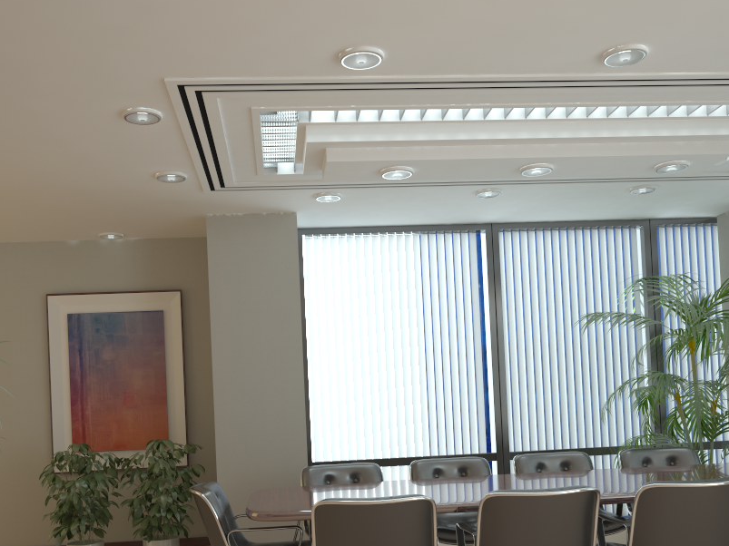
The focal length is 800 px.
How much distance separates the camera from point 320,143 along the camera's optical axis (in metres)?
5.06

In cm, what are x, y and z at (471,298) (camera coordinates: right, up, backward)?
(107, -26, -807)

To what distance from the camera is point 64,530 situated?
6.54m

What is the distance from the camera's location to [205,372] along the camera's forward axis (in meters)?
7.79

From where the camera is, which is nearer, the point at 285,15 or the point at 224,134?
the point at 285,15

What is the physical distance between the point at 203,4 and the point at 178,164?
226 cm

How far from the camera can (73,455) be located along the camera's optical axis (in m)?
6.56

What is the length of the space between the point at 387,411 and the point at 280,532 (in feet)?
5.55

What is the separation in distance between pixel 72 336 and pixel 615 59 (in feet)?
18.4

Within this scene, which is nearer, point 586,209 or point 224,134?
point 224,134

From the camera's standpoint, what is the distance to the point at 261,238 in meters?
7.13

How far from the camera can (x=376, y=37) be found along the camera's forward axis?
154 inches

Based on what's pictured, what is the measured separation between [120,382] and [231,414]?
4.79 feet

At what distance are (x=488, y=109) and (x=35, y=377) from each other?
16.8ft

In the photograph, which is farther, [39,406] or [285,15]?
[39,406]

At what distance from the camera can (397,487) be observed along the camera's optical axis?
5.31 metres

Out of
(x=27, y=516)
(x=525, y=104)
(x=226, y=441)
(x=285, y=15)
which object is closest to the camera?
(x=285, y=15)

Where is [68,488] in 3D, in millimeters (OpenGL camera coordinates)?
(-2620, -1894, -6841)

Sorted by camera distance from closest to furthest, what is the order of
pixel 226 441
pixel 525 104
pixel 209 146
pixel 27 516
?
pixel 525 104 < pixel 209 146 < pixel 226 441 < pixel 27 516

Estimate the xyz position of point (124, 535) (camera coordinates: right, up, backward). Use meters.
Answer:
(-2.33, -2.53, -7.46)

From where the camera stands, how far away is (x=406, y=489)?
518cm

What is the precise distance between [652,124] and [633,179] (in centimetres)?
141

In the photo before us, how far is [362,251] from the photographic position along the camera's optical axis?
7997 mm
